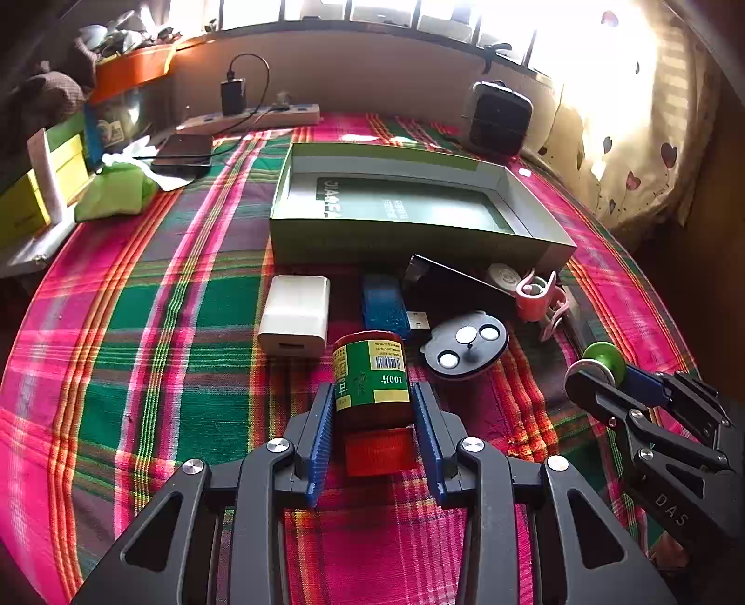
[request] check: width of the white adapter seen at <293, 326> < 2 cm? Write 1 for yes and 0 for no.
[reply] 0
